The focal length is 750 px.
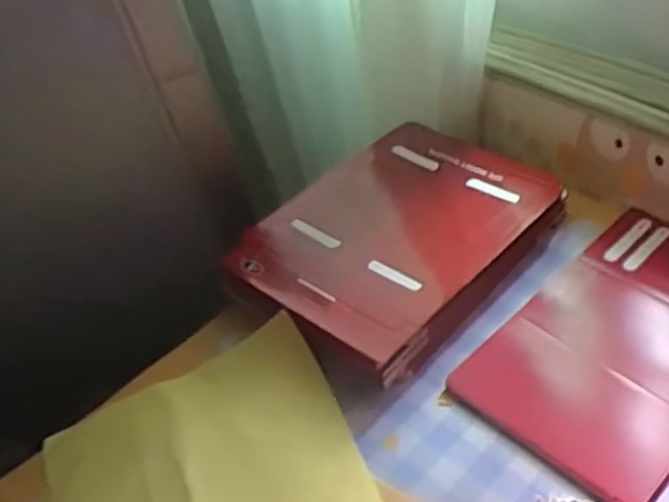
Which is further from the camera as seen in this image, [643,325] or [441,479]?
[643,325]

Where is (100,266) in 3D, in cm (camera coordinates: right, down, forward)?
(-26.7, 1.9, 95.7)

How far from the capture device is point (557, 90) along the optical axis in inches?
26.82

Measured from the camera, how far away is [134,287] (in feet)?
3.36

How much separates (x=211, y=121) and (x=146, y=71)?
0.463ft

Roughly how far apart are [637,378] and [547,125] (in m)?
0.26

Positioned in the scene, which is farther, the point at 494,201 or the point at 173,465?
the point at 494,201

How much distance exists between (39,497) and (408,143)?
434mm

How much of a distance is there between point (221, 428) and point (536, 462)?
0.768 feet

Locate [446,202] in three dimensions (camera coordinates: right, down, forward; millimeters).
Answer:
(109, -47, 719)

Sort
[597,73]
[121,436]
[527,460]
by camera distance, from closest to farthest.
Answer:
[527,460] < [121,436] < [597,73]

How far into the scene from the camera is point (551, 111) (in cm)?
70.3

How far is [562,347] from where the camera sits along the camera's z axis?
2.084ft

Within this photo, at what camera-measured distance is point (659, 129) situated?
24.29 inches

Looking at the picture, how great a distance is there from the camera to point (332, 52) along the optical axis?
91.1 centimetres

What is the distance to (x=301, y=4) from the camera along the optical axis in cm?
89.7

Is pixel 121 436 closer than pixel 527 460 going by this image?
No

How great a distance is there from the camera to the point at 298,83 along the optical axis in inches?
40.19

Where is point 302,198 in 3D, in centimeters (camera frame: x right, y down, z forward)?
(-2.6, -5.1, 74.8)

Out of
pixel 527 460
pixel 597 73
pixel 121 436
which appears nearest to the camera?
pixel 527 460

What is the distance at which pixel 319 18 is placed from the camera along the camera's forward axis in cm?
88.8

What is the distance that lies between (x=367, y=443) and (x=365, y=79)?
1.429 ft

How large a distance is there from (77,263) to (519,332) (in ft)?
1.76
